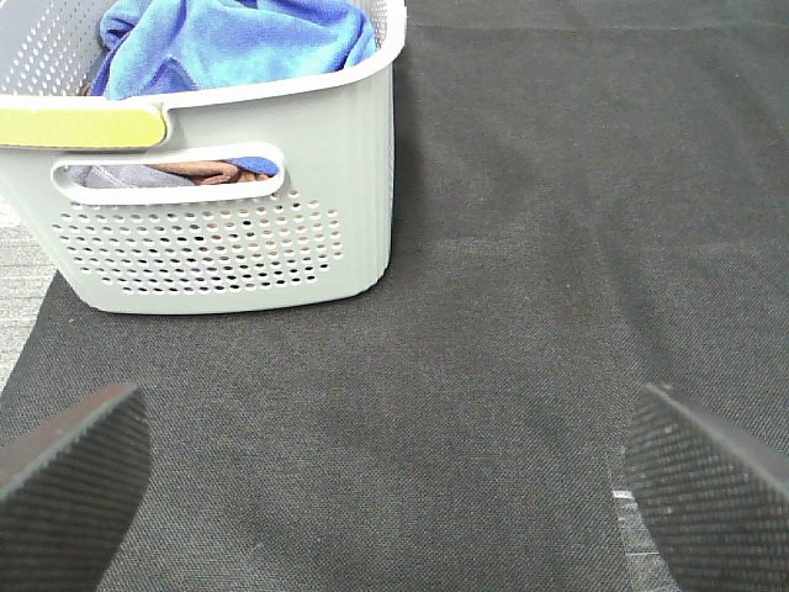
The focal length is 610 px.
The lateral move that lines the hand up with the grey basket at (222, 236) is 9.8 cm to the left.
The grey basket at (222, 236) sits 36.7 cm from the camera.
